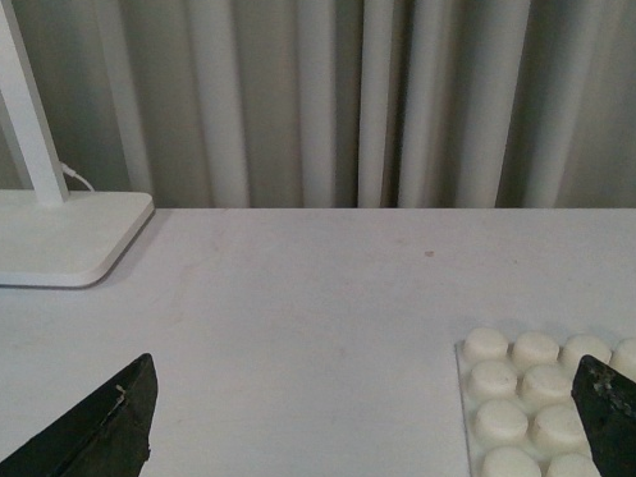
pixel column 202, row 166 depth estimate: 59.7 centimeters
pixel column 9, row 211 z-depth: 51.1 centimeters
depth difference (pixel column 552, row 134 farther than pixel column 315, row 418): 22.2 centimeters
